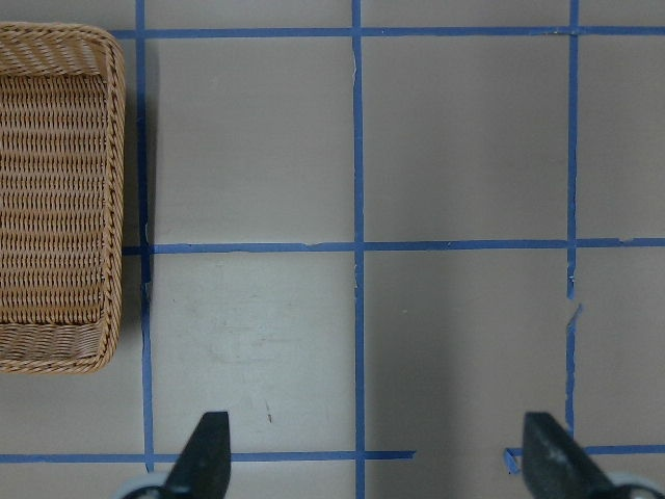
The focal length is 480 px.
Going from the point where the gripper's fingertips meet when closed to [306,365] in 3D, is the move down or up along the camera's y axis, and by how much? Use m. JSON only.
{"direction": "down", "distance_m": 0.073}

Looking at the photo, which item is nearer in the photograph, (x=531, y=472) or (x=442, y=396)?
(x=531, y=472)

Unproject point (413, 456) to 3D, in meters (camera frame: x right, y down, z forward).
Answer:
(0.087, 0.237, 0.548)

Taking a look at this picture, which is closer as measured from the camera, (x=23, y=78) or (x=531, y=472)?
(x=531, y=472)

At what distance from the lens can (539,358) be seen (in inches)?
21.47

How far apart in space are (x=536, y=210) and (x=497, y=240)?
56 millimetres

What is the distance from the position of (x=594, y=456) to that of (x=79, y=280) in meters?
0.617

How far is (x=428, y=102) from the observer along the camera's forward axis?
53.3cm

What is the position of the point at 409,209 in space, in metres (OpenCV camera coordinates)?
(0.081, -0.044, 0.538)

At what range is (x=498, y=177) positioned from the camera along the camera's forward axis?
53.7cm

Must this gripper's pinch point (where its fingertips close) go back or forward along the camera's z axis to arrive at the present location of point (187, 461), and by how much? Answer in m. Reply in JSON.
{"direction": "back", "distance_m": 0.044}

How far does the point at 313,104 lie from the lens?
53.2 cm

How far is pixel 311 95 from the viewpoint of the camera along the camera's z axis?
53.2 cm

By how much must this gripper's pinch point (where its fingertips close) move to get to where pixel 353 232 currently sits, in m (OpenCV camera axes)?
(0.007, -0.077, 0.377)

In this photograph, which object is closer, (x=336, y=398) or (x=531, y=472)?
(x=531, y=472)

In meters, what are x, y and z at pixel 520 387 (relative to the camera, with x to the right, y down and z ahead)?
(0.208, 0.158, 0.546)

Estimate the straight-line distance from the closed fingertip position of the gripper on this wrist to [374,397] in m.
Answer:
0.401

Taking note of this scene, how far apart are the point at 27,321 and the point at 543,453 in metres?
0.570

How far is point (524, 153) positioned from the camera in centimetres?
53.6

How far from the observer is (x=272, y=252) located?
0.538m

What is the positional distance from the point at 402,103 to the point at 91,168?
13.81 inches

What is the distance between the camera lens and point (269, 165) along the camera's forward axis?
0.534 meters

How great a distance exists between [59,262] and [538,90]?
565 mm

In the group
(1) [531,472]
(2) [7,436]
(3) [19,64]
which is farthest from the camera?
(2) [7,436]

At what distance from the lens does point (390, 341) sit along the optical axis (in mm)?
543

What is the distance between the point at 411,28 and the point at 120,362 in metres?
0.495

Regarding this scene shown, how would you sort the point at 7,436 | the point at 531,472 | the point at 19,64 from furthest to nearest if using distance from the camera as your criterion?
the point at 7,436 → the point at 19,64 → the point at 531,472
